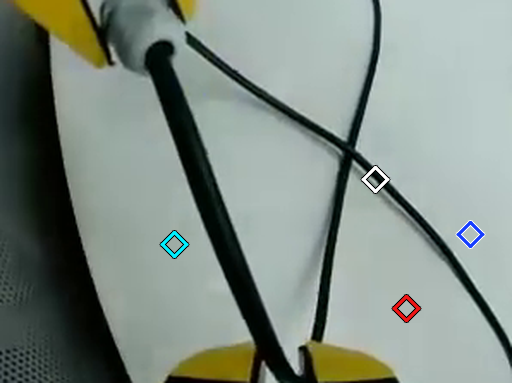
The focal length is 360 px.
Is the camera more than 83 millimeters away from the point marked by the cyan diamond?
yes
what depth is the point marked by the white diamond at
about 252 millimeters
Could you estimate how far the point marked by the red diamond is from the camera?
about 230 millimeters
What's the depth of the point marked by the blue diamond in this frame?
about 271 millimeters
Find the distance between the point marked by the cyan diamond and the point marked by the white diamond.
about 148 millimeters
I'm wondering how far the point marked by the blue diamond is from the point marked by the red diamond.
about 100 millimeters
